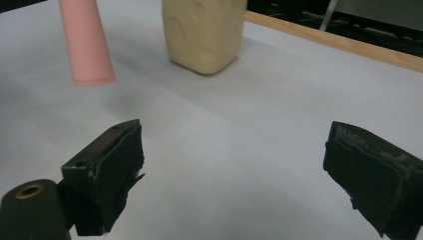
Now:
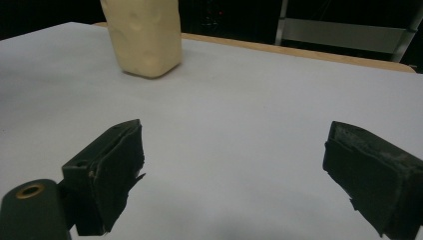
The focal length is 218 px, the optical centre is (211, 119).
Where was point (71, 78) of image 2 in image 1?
[116, 63]
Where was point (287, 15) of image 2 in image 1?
out of view
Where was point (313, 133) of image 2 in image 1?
hidden
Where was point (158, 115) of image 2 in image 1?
[214, 131]
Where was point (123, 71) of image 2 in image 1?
[171, 60]
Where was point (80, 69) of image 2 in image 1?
[125, 51]
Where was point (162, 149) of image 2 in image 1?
[222, 183]
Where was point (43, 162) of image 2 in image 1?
hidden
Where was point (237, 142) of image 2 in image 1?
[309, 186]
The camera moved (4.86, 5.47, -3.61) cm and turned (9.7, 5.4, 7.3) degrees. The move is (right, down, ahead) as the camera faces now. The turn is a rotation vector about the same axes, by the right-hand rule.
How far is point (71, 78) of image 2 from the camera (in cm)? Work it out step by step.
Match in image 1: (116, 63)
Lens distortion: small
Without the rotation = (116, 63) rotated by (-9.7, -5.4, -7.3) degrees = (89, 113)
Disparity in y = 113 - 78 = 35 px
Pixels from centre = 113 - 119 = -6 px
Depth = (focal length · move down - pixels from centre · move ahead) / disparity = (218 · 5.47 - (-6) · (-3.61)) / 35 = (1192.46 - 21.66) / 35 = 1170.8 / 35 = 33.5 cm
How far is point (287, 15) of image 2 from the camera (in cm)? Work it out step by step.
Match in image 1: out of view, so can't triangulate
Depth ≈ 152.9 cm
